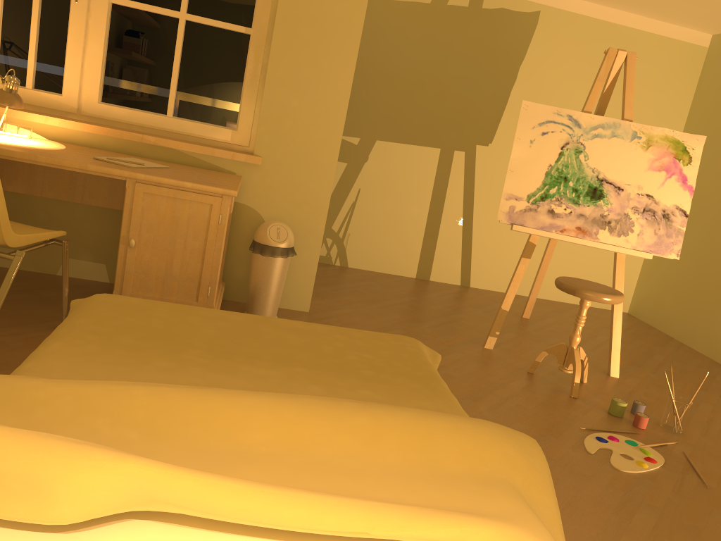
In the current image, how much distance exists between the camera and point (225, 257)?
11.6ft

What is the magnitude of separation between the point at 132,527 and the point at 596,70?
5025 mm

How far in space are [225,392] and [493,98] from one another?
13.7ft

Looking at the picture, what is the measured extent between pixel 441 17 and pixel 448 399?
3815mm

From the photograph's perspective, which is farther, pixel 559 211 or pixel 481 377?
pixel 559 211

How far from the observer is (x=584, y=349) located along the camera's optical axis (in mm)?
4109

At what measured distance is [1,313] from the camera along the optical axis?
2.74m

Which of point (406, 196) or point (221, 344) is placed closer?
point (221, 344)

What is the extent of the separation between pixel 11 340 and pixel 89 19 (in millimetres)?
1768

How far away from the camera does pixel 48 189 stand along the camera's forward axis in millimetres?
3233

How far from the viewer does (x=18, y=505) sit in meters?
0.95

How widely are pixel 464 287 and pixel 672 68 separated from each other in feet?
8.05

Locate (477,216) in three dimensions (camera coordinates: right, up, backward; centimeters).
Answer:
(96, 45, -516)

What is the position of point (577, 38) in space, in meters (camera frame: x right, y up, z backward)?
(1.71, 1.83, -4.93)

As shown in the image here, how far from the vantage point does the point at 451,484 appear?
1276mm

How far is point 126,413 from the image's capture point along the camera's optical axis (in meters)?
1.23

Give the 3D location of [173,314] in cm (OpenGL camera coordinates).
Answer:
(-57, -14, -192)

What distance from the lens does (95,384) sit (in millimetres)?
1259

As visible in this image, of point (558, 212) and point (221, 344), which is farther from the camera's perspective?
point (558, 212)

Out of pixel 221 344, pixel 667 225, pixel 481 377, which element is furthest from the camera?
pixel 667 225

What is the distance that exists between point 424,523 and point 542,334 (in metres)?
3.39

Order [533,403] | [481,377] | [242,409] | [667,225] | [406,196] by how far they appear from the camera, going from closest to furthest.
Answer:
[242,409]
[533,403]
[481,377]
[667,225]
[406,196]

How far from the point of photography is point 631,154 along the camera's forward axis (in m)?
3.58
